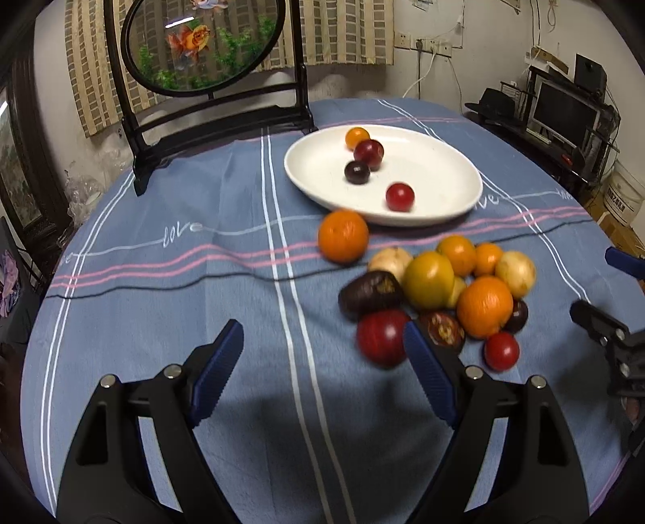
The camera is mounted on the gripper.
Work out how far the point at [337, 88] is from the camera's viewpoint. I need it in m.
Looks like 0.938 m.
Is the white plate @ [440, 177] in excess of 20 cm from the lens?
yes
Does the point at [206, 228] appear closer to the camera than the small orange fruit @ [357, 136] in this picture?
yes
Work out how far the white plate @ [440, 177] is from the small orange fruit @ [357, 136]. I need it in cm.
Looks like 13.4 cm.
